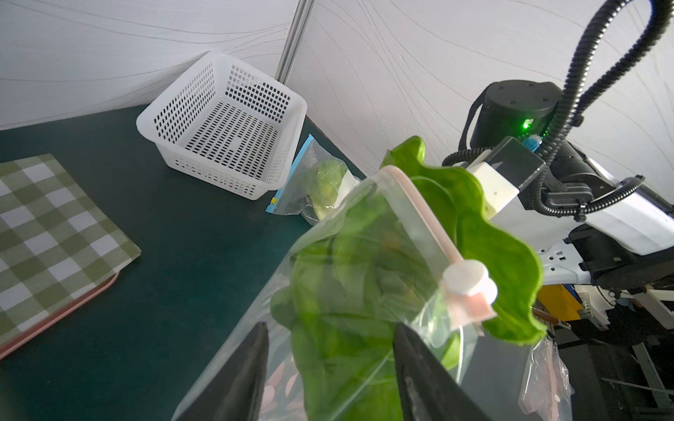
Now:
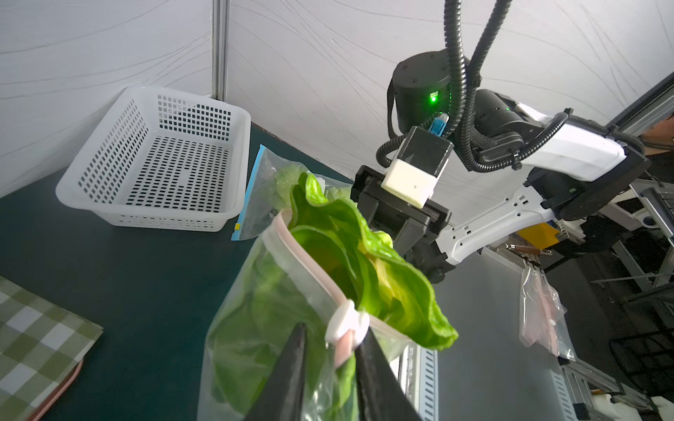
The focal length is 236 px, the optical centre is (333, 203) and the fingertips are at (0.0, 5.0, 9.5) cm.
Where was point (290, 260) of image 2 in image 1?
[405, 205]
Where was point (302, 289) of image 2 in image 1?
[413, 237]
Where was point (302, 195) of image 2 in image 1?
[411, 155]
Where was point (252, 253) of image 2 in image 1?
[357, 193]
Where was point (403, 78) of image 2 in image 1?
[499, 97]
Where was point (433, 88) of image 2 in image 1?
[529, 114]
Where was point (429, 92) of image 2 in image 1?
[524, 117]
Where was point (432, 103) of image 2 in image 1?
[522, 129]
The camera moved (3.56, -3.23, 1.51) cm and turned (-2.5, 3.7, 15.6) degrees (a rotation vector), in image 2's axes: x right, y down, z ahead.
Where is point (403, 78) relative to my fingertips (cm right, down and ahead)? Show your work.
Match in image 1: (499, 97)
Lens distortion: small, but non-square pixels can throw off triangulation
Depth ≈ 21.7 cm
Right of the camera ≈ 6.4 cm
Down from the camera ≈ -10.8 cm
Offset = (right, down, depth) − fingertips = (6.4, -10.8, 21.7) − (0.0, 5.0, 9.5) = (6.4, -15.8, 12.2) cm
Would closing now pinch that exact spot? no
